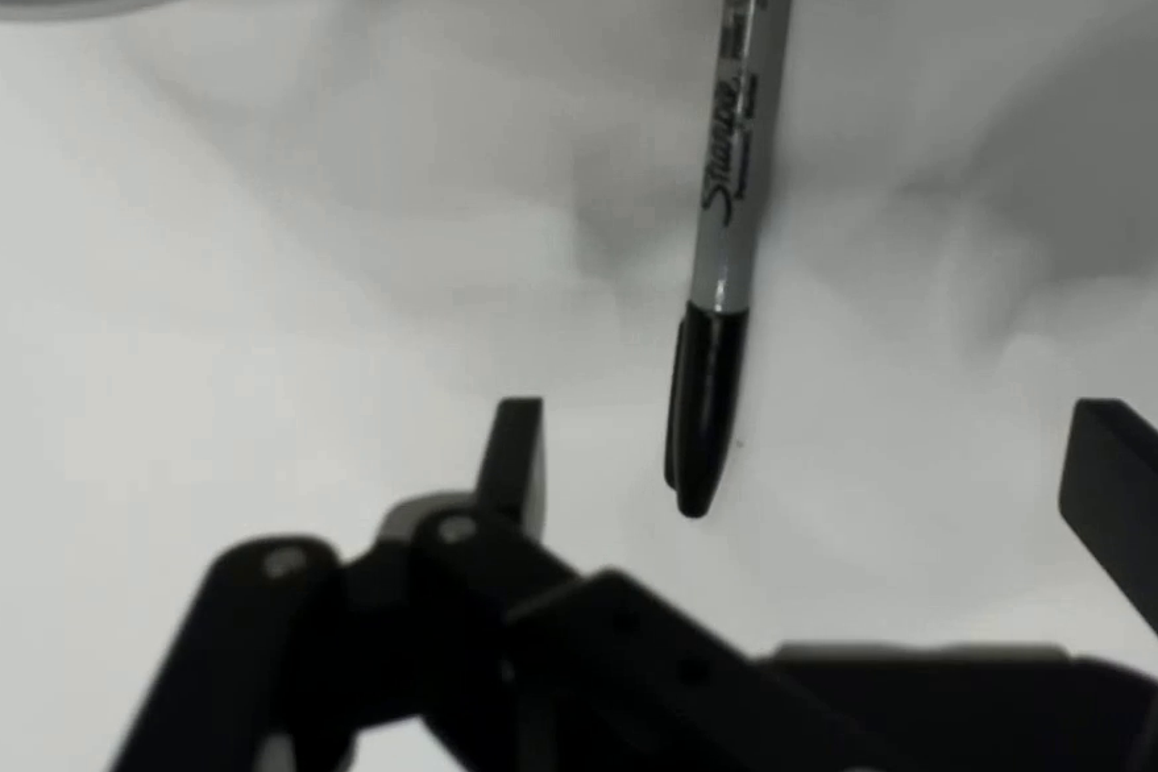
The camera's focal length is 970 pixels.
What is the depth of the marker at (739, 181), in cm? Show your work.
Physical size ≈ 1.3 cm
Endpoints: (703, 177), (769, 186)
Apparent size = sqrt((769 - 703)^2 + (186 - 177)^2) = 67 px
Depth = focal length * physical size / apparent size = 970 * 1.3 / 67 = 18.8 cm
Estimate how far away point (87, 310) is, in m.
0.236
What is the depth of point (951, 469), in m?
0.208
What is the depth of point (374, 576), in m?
0.114
